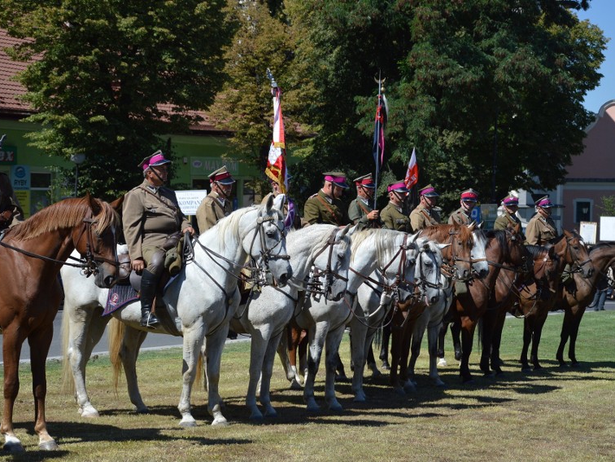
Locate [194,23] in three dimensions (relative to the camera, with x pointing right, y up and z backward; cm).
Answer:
(-384, 702, -3114)

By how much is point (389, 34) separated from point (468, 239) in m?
28.2

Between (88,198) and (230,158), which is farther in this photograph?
(230,158)

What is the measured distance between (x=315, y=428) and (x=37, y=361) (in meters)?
3.12

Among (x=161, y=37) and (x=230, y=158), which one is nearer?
(x=161, y=37)

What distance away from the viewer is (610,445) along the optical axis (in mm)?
9874

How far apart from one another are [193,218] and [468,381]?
17874 millimetres

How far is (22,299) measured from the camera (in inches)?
350

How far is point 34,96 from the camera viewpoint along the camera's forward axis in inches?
1177

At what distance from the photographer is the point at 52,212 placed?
9125mm

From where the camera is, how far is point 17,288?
8.94 metres

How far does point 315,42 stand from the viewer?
41.5 meters

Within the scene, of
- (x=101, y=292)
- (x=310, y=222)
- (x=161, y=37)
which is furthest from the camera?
(x=161, y=37)

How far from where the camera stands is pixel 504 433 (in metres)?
10.4

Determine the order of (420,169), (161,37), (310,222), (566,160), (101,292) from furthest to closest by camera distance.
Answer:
1. (566,160)
2. (420,169)
3. (161,37)
4. (310,222)
5. (101,292)

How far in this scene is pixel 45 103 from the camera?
30.2 metres

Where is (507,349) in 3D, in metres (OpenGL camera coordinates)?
(4.47, -2.64, -20.50)

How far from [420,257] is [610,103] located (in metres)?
63.7

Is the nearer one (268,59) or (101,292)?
(101,292)

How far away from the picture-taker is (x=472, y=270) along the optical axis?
14.1 meters

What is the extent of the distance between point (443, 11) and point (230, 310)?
1182 inches

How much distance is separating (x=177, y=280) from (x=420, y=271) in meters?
4.04

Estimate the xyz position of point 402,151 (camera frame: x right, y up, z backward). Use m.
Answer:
(3.84, 3.20, -37.17)
